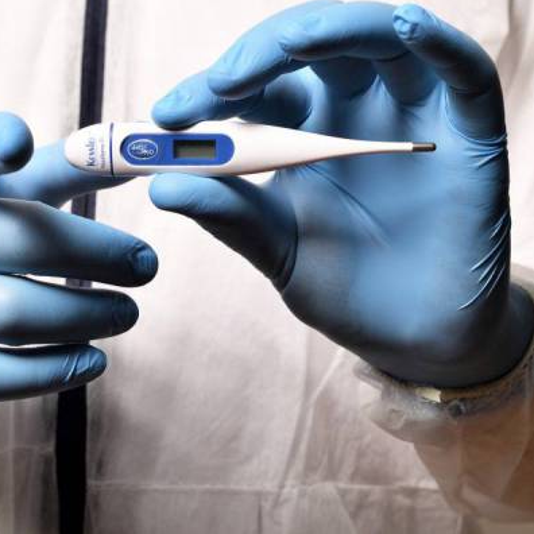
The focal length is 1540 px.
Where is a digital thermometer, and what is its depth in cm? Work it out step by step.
Location: (209, 147)
Opposite edges: (64, 150), (436, 147)
Size in pixels = √((436 − 64)² + (150 − 147)²) = 372 px
True size ≈ 12.5 cm
Depth = focal length × true size ÷ size in pixels = 1540 × 12.5 ÷ 372 = 51.7 cm
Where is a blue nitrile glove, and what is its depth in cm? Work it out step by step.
Location: (375, 208)
Opposite edges: (267, 19), (488, 378)
Size in pixels = √((488 − 267)² + (378 − 19)²) = 422 px
True size ≈ 14.7 cm
Depth = focal length × true size ÷ size in pixels = 1540 × 14.7 ÷ 422 = 53.6 cm
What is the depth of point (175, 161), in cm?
51.8
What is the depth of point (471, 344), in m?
0.544
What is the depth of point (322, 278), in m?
0.547
